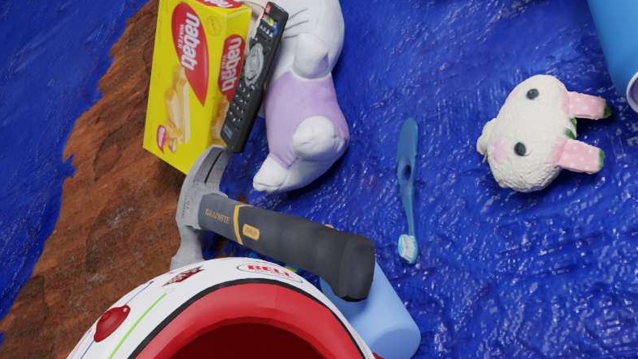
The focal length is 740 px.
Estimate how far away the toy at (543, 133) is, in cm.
52.6
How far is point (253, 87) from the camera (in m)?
0.680
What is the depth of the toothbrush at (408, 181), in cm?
60.3
